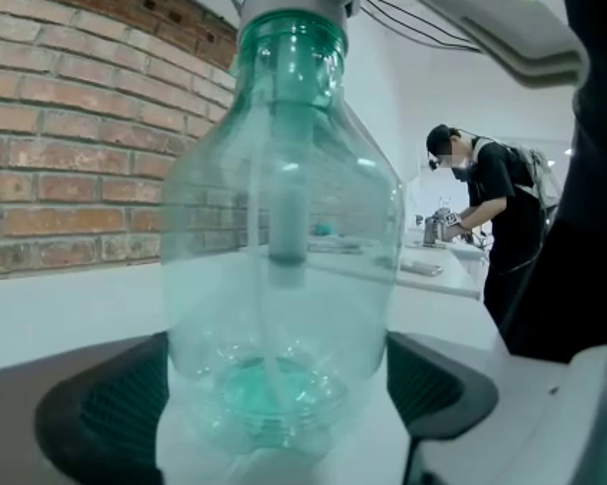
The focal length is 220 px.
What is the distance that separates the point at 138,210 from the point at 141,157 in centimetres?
11.5

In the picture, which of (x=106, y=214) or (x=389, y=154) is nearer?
(x=106, y=214)

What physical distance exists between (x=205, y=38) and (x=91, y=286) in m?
0.674

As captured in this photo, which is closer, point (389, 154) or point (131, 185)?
point (131, 185)

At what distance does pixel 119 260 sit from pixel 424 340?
1.656 ft

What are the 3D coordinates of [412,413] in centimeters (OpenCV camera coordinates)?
(4.9, 7.5, 7.7)

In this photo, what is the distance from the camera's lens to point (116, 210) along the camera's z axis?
0.341 meters

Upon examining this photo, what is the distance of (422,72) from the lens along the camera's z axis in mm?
2108

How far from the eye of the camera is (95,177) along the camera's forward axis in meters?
0.294

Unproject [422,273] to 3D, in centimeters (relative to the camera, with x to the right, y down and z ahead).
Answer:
(27.0, 7.1, 46.2)

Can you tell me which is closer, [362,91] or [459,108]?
[362,91]

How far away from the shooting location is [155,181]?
40.6 centimetres

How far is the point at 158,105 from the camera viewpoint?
37.3 centimetres

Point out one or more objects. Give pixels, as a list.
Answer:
- bottle [280, 223]
- person [487, 200]

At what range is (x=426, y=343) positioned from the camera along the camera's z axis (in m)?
0.085

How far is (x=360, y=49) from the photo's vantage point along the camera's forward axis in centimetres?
110.7

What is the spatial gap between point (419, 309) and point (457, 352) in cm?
26.1

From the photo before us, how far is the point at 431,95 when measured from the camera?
7.703 feet
